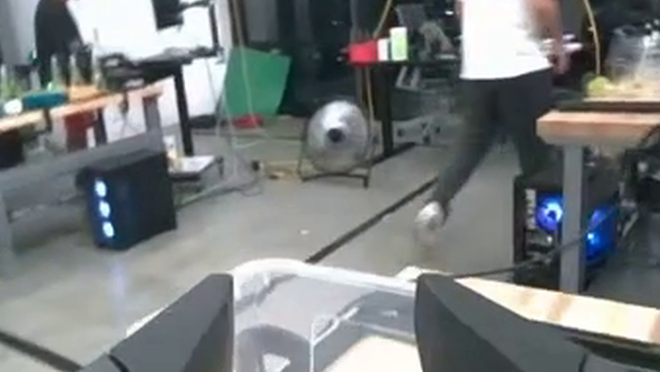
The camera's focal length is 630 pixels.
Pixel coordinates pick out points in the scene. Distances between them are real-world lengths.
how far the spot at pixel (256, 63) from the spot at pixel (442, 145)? 1.95 m
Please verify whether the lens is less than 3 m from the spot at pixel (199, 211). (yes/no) no
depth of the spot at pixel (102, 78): 3.58 m
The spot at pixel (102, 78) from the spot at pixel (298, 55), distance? 2.42 m
